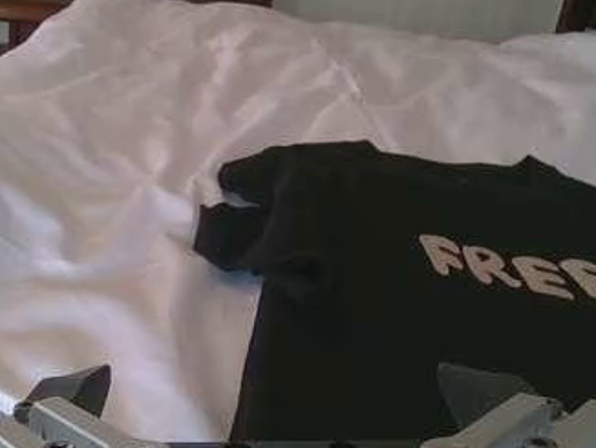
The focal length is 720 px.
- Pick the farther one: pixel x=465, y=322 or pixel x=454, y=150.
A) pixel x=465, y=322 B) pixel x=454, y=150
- B) pixel x=454, y=150
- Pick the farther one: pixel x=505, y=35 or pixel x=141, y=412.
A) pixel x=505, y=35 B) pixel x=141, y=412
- A) pixel x=505, y=35
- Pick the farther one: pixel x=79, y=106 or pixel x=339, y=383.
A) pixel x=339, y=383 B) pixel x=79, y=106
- B) pixel x=79, y=106
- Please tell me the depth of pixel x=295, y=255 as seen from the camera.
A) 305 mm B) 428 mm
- B) 428 mm
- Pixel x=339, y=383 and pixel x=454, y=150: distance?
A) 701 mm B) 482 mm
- B) 482 mm
